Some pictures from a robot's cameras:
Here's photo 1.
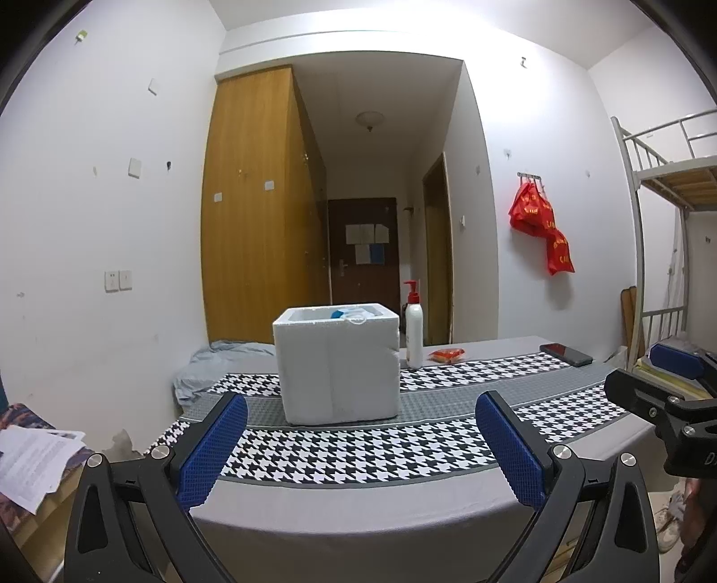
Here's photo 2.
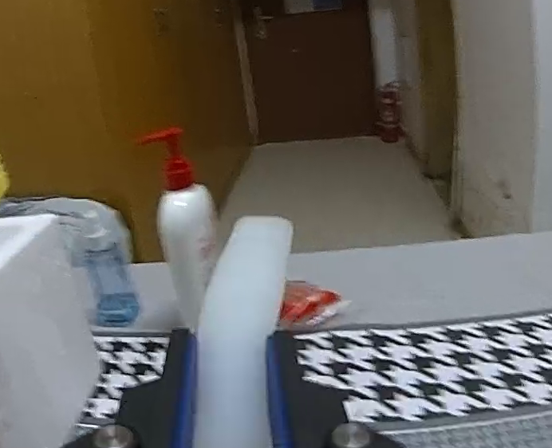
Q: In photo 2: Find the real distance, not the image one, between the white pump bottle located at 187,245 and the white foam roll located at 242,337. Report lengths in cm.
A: I get 30.1cm.
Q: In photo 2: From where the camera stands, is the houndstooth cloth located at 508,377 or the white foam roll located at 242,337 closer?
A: The white foam roll.
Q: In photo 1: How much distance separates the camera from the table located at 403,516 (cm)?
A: About 21.0cm from the camera.
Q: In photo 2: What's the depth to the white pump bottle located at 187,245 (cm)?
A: The white pump bottle located at 187,245 sits about 41.9cm away.
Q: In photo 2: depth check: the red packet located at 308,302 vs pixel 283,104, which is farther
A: That would be pixel 283,104.
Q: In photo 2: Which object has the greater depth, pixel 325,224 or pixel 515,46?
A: Pixel 325,224 is deeper.
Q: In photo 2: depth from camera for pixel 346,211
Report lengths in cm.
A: Estimated at 257.8cm.
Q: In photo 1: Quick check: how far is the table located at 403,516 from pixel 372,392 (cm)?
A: ~19.9cm
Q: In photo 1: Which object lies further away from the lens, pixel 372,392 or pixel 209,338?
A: Farther: pixel 209,338
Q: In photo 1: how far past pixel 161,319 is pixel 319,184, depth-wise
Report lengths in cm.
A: It's 194.2cm deeper.
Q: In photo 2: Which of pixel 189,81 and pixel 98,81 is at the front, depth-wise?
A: Pixel 98,81 is closer to the camera.
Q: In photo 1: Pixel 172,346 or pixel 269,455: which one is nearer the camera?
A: Pixel 269,455, I think.
